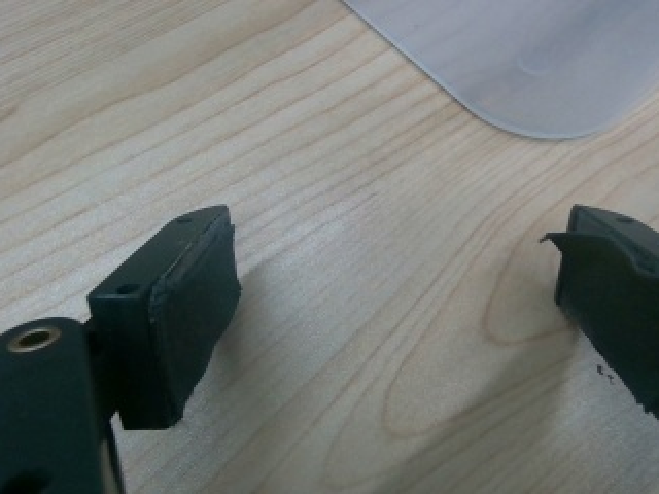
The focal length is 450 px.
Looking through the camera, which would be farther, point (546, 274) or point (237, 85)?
point (237, 85)

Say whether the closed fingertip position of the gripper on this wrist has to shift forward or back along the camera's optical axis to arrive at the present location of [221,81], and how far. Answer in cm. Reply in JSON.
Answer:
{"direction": "forward", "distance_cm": 2.5}

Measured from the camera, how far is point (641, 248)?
0.071m

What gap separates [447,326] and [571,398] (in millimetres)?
31

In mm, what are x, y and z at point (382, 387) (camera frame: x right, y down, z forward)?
(12, 31, 98)

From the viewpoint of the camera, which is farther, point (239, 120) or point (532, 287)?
point (239, 120)

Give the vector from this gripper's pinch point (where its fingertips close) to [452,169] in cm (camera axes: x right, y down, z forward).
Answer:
(1.4, -2.3, 0.8)

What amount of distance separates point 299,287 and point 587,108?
0.098 metres

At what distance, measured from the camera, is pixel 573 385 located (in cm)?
9.5

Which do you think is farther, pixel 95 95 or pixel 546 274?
pixel 95 95

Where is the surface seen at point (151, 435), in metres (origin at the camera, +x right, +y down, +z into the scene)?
(-0.037, 0.040, 0.097)

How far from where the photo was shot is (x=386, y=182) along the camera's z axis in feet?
0.388

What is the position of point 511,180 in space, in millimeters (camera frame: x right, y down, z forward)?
(49, -18, 117)

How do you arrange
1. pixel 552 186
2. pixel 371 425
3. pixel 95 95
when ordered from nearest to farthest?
pixel 371 425 < pixel 552 186 < pixel 95 95

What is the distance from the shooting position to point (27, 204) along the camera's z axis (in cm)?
12.2

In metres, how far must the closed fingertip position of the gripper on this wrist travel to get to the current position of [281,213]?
0.034

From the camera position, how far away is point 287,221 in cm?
11.6

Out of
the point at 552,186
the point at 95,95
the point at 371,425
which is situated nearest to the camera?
the point at 371,425

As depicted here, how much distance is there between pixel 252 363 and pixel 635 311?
0.077 metres

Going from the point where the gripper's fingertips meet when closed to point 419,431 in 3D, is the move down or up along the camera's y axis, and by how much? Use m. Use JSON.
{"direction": "down", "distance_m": 0.037}

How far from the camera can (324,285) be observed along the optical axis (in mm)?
108

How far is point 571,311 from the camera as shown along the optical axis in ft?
0.325

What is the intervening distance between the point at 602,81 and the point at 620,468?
0.350 ft

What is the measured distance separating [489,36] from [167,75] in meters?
0.099

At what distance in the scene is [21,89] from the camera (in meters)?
0.138

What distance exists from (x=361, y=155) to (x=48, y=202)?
8.3 centimetres

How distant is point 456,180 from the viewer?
0.118 m
